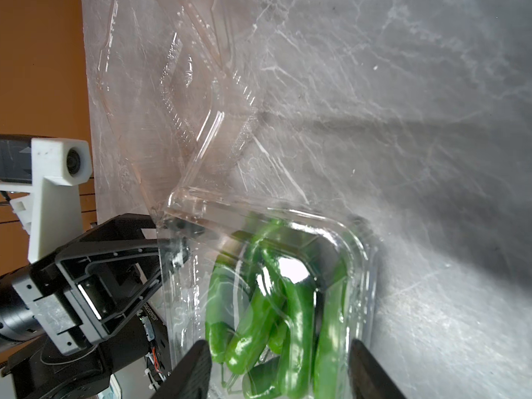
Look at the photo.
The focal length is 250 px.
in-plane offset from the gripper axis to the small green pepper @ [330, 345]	right 28mm, then down 34mm
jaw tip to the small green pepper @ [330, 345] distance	53mm
